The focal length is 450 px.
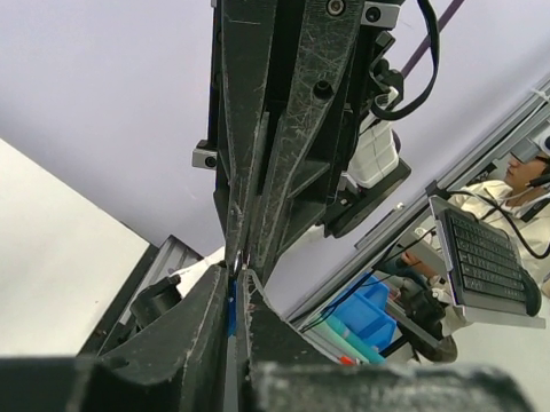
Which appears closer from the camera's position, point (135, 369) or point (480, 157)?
point (135, 369)

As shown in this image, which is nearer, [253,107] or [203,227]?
[253,107]

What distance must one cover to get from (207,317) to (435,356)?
1.69m

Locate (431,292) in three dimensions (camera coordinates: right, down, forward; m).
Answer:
(0.499, 0.277, 1.460)

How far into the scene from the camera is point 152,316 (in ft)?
1.71

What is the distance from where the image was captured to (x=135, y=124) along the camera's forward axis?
76.8cm

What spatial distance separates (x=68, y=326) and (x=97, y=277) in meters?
0.11

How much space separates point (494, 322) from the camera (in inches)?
28.15

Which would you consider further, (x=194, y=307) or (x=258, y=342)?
(x=194, y=307)

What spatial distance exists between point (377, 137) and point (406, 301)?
43.90 inches

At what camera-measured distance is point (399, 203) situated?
78.8 cm

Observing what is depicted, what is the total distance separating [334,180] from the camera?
0.720 ft

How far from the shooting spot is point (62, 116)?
769 mm

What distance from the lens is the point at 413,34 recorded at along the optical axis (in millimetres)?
680

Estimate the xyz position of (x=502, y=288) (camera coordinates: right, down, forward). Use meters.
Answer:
(0.386, 0.142, 0.780)

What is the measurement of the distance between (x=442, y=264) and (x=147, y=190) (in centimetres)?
56.1

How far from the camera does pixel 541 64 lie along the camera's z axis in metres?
0.69

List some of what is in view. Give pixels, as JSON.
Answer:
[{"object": "small blue oblong plastic keyring", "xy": [230, 311]}]
